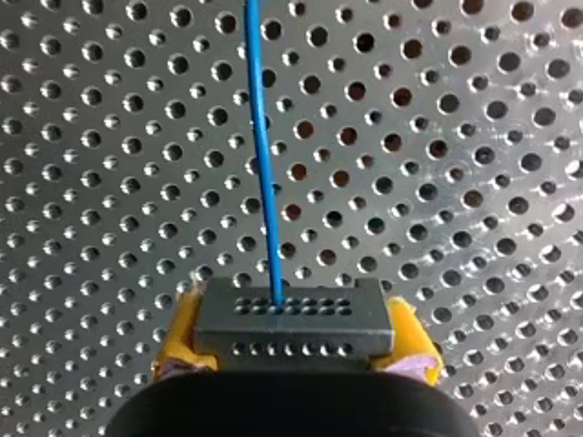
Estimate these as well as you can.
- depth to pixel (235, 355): 4.6 in
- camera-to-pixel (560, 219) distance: 9.9 in
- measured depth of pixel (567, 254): 10.0 in
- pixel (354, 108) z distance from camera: 9.6 in
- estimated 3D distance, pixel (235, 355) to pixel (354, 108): 6.1 in
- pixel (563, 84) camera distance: 9.1 in
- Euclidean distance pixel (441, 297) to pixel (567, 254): 2.3 in
